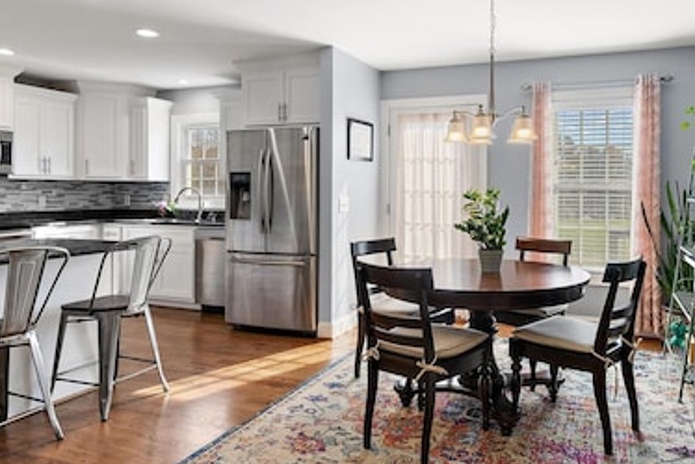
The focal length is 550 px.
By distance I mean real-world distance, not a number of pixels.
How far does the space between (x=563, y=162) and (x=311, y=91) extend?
2363mm

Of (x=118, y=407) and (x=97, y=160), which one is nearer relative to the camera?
(x=118, y=407)

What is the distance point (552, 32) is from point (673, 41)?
1068 mm

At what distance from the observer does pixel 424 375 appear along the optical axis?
2.56 metres

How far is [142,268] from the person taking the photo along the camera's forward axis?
3520mm

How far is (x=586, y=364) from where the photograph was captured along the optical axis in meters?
2.57

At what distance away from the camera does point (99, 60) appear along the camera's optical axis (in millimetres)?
5563

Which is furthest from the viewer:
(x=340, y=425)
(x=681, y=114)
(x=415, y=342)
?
(x=681, y=114)

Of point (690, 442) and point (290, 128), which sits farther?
point (290, 128)

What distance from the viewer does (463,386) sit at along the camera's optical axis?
3.32 metres

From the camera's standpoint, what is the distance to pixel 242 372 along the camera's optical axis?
410 cm

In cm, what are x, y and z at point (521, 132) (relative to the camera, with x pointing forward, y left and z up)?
(324, -107, 61)

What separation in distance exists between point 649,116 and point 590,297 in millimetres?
1678

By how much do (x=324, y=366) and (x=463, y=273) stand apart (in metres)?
1.47

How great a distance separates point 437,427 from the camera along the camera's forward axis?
295 centimetres

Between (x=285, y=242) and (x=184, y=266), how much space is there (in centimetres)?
165

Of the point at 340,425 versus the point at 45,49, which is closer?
the point at 340,425

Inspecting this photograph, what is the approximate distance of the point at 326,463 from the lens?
2.65 m

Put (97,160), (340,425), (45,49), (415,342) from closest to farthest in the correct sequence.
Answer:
(415,342) → (340,425) → (45,49) → (97,160)

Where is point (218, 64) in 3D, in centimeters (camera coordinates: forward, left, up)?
(553, 122, 165)

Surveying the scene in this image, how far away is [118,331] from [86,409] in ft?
1.60

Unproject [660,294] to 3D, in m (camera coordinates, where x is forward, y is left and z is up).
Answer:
(4.39, -2.65, -0.53)

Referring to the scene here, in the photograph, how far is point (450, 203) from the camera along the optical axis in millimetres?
5309
